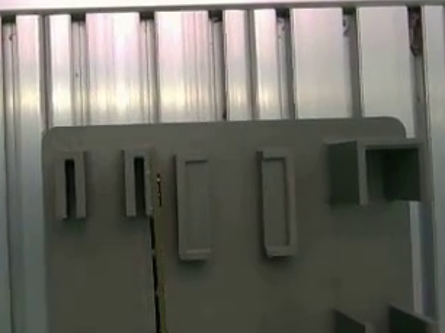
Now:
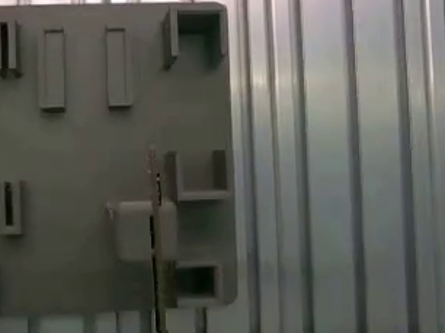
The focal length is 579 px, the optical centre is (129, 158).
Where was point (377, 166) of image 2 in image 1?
out of view
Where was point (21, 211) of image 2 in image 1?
out of view
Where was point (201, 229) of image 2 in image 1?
out of view
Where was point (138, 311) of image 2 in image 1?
out of view
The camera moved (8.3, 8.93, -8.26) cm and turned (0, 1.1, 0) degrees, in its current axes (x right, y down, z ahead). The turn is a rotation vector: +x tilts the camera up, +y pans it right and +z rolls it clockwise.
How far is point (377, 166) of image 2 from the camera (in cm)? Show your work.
Match in image 1: out of view, so can't triangulate
Depth by eye ≈ 42.4 cm
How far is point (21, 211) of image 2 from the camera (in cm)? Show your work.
Match in image 1: out of view, so can't triangulate
Depth by eye ≈ 38.6 cm
